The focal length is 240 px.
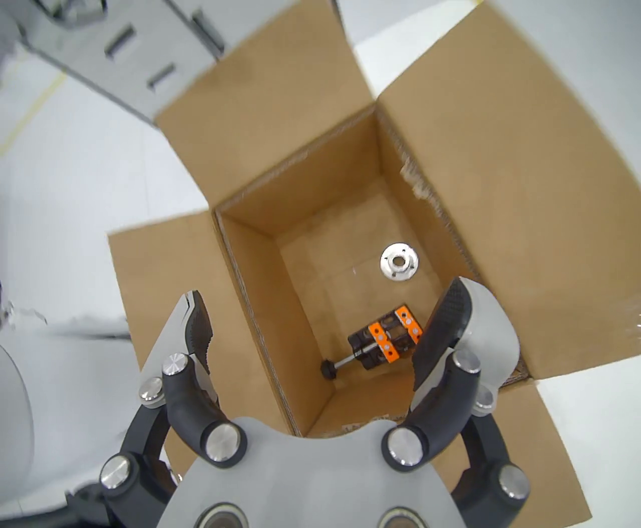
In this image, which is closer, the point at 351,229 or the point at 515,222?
the point at 515,222

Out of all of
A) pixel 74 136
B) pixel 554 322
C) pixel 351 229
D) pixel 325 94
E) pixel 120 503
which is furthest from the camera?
pixel 74 136

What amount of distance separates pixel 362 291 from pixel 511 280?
0.229 metres

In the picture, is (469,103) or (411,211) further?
(411,211)

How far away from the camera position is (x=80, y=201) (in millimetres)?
1587

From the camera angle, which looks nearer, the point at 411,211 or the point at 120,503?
the point at 120,503

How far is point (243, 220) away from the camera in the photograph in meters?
0.344

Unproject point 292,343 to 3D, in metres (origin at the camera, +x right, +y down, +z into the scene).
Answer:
(-0.032, 0.102, 0.337)

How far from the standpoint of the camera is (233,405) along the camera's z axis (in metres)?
0.261

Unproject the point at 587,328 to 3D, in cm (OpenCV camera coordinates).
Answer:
(19.6, 4.1, 16.5)

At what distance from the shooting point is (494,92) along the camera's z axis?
0.191 metres

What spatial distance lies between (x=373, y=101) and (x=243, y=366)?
31.1 cm

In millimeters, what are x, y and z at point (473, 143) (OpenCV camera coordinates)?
(136, -109, 202)

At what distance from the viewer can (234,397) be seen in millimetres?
262

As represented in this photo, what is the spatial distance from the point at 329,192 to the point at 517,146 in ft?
0.796

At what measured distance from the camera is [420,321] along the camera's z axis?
0.370m

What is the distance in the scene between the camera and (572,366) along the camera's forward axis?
0.570 ft

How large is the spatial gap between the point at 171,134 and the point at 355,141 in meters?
0.224

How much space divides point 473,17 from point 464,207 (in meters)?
0.175

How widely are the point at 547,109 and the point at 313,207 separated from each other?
0.299m

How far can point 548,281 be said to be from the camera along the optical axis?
0.178 m

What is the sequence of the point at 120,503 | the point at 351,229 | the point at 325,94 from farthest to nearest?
1. the point at 351,229
2. the point at 325,94
3. the point at 120,503

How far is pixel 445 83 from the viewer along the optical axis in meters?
0.212
